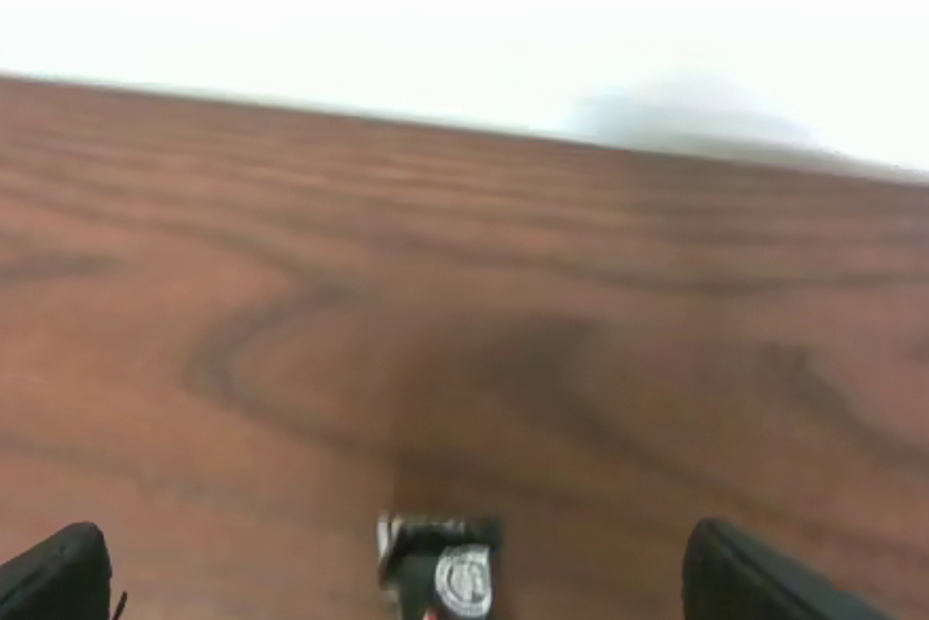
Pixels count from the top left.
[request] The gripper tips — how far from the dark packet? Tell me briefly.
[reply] It measures 7.3 centimetres.
